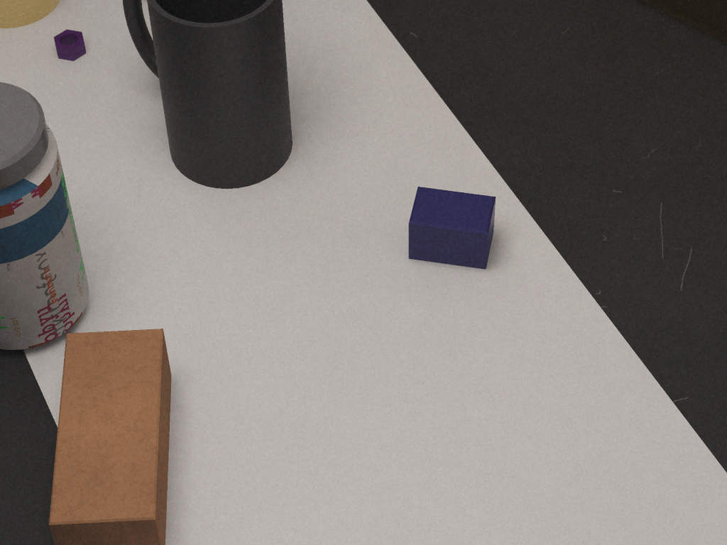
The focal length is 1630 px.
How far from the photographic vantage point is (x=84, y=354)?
0.732m

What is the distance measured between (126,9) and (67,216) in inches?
5.99

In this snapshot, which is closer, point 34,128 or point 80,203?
point 34,128

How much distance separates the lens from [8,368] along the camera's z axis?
0.775m

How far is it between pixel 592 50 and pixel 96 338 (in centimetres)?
34.3

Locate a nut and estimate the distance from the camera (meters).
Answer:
(69, 45), 0.926 meters

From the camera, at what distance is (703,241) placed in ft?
2.690

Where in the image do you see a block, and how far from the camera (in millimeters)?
(451, 228), 792 millimeters

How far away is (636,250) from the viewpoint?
81.7cm

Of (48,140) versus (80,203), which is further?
(80,203)

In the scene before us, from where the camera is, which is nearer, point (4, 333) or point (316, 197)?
point (4, 333)

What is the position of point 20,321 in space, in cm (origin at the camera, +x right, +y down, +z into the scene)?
(-16.0, 2.3, 76.0)

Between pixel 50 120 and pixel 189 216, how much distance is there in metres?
0.109

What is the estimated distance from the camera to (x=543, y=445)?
2.428 feet

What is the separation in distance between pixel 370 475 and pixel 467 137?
0.222 metres

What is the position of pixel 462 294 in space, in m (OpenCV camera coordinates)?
(0.049, 0.011, 0.800)

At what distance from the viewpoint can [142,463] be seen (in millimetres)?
693

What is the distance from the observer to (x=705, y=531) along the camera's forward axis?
0.709 metres

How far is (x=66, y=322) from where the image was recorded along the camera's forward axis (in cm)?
77.8
